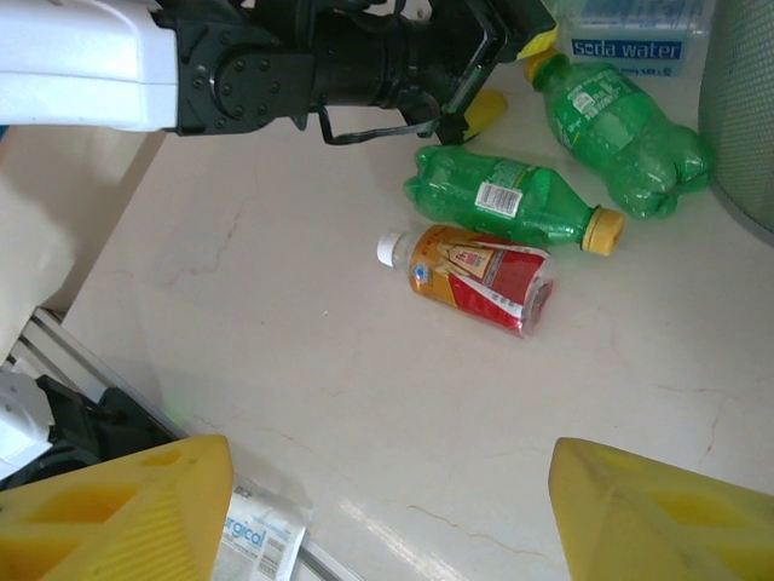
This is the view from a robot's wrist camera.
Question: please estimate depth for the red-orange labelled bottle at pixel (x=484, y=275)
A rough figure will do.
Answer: 318 mm

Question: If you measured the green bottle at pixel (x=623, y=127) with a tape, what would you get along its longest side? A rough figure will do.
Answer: 139 mm

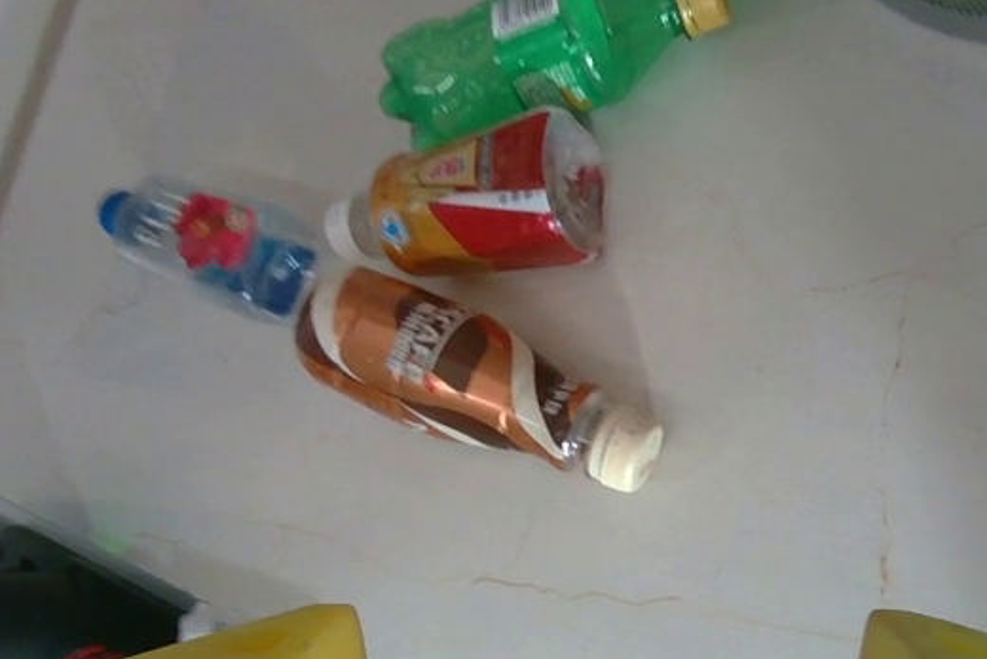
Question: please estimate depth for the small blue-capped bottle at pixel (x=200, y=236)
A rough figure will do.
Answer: 383 mm

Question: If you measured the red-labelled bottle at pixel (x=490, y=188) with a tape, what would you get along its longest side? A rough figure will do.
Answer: 124 mm

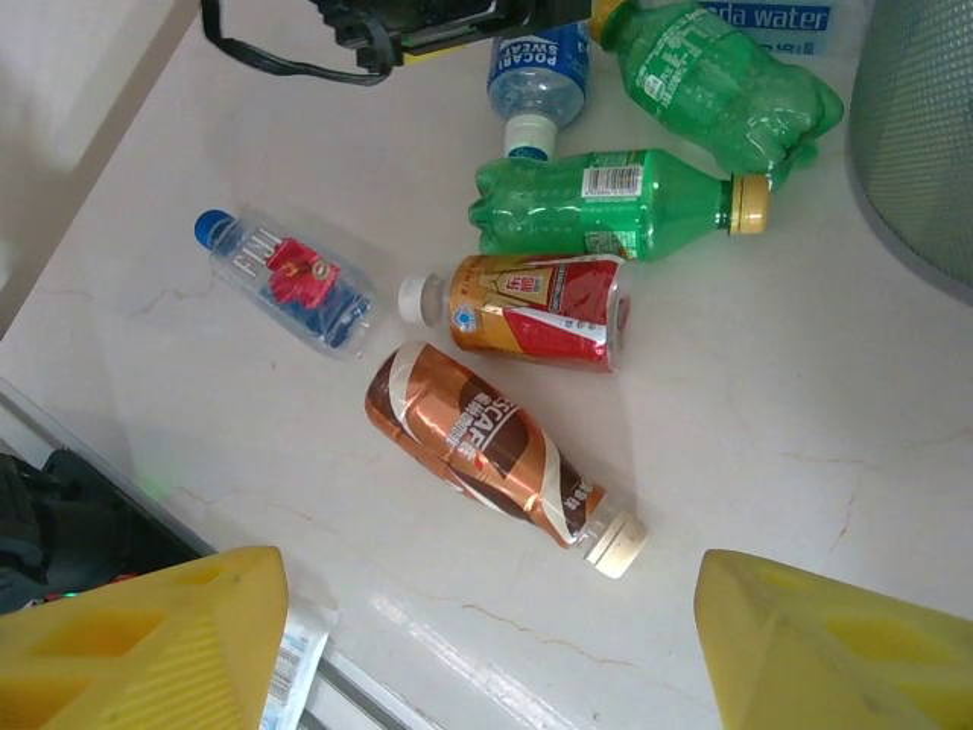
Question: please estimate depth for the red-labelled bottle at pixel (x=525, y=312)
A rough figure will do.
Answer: 313 mm

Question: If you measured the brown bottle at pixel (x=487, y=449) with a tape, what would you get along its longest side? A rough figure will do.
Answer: 163 mm

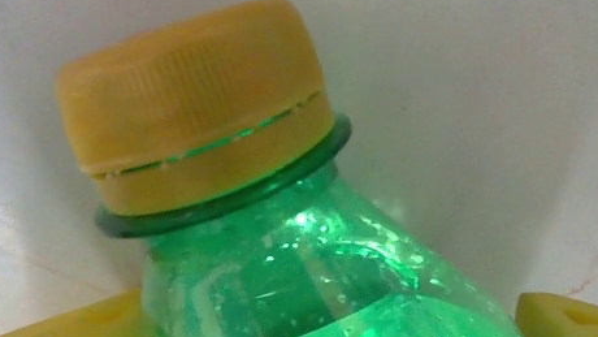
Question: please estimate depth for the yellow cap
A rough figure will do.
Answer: 68 mm

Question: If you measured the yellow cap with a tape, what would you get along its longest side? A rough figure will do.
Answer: 37 mm

